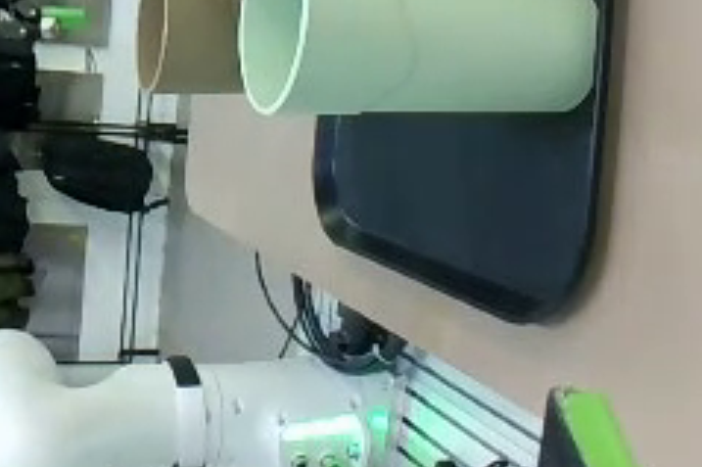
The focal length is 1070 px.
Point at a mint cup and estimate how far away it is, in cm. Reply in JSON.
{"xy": [353, 22], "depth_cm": 43.9}
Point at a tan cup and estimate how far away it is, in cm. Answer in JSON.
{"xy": [192, 13], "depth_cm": 66.0}
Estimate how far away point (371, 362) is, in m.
0.983
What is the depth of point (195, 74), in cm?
67.6
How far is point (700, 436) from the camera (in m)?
0.406
